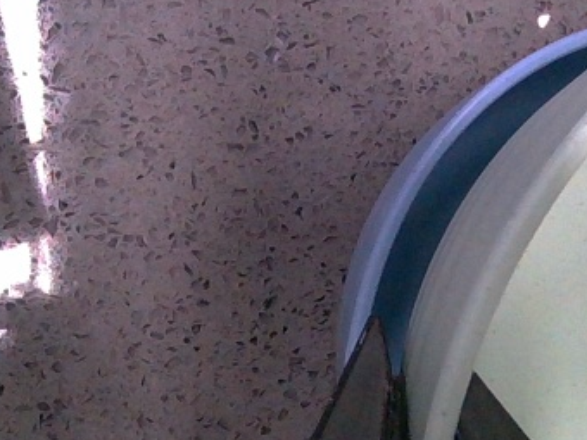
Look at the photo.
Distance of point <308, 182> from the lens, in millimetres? around 166 millimetres
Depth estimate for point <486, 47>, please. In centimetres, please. around 17.4 centimetres
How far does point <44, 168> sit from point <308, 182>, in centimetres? around 6.0 centimetres
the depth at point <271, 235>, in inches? around 6.5 inches
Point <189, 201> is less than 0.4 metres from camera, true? yes
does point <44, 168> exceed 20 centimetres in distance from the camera no
